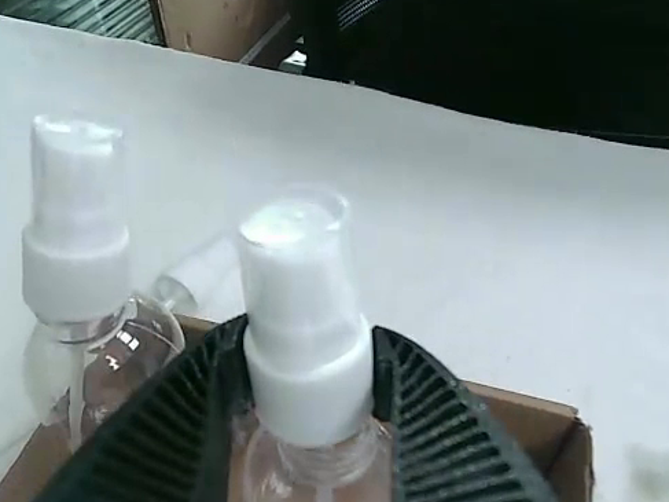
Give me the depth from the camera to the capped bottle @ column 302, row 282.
Approx. 114 mm.
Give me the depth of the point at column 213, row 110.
Approx. 408 mm.
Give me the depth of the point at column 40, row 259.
Approx. 128 mm.
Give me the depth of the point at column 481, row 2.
Approx. 445 mm.
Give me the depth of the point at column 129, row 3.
Approx. 1098 mm.
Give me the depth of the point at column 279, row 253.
Approx. 112 mm.
